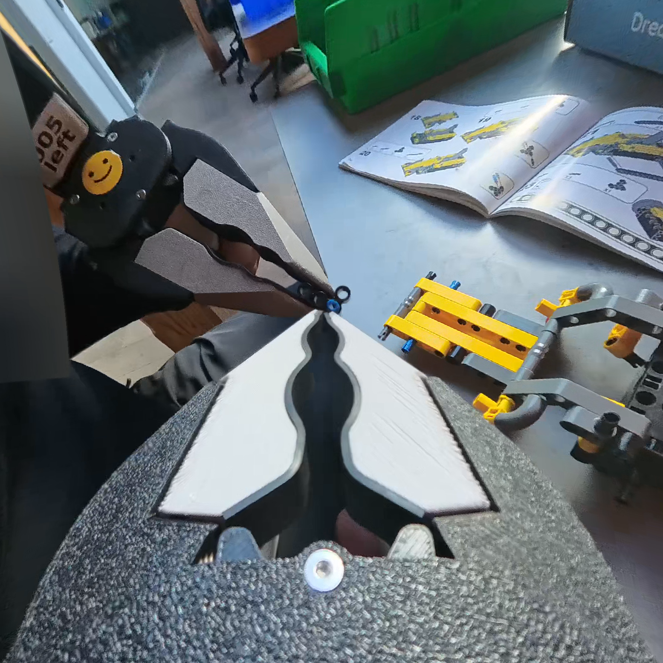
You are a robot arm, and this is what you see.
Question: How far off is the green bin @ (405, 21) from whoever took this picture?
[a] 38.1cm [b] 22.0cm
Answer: a

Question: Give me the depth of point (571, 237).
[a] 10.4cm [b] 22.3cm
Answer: b

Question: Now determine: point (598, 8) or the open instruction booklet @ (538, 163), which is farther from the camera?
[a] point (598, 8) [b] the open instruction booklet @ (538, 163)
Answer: a

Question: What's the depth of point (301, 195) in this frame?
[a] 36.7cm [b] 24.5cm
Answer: a

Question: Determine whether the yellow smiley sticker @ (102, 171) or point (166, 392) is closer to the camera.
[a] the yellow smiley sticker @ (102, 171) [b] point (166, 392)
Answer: a

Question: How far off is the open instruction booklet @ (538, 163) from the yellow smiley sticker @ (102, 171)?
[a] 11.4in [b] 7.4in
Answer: a

